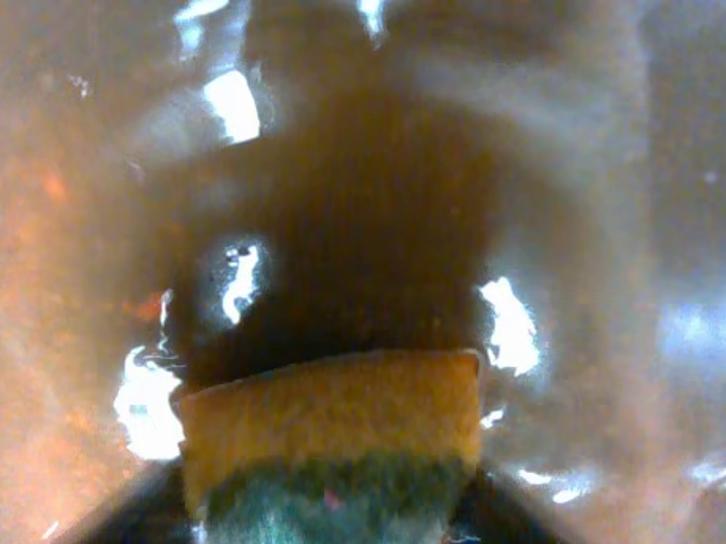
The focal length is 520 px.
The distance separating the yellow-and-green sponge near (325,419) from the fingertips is 2 cm.
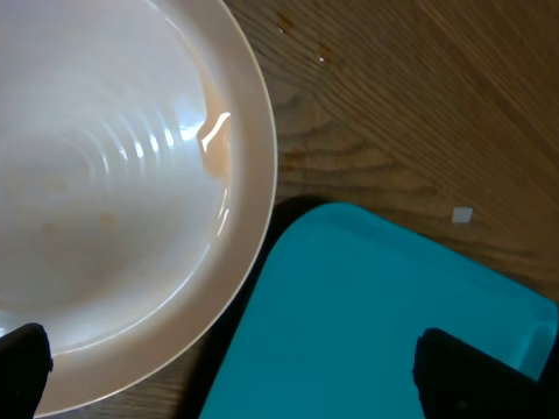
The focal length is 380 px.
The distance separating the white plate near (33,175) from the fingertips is 11 cm.
